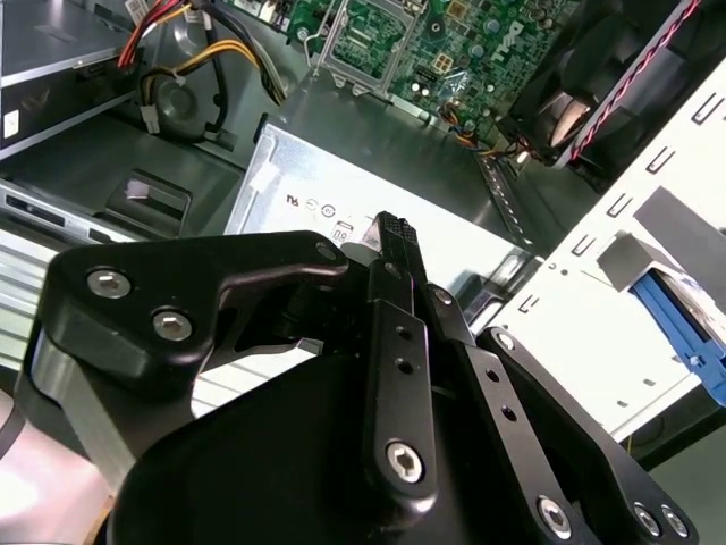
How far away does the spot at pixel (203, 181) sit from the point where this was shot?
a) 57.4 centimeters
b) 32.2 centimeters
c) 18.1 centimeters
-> b) 32.2 centimeters
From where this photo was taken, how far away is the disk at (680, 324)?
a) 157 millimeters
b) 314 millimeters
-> b) 314 millimeters
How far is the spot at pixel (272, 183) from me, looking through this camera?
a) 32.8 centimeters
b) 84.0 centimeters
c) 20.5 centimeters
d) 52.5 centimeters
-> c) 20.5 centimeters
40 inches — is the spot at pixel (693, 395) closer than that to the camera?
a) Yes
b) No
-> b) No
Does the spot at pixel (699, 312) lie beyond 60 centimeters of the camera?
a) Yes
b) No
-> b) No
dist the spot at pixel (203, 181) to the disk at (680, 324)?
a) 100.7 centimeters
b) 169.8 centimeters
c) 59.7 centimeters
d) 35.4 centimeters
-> d) 35.4 centimeters
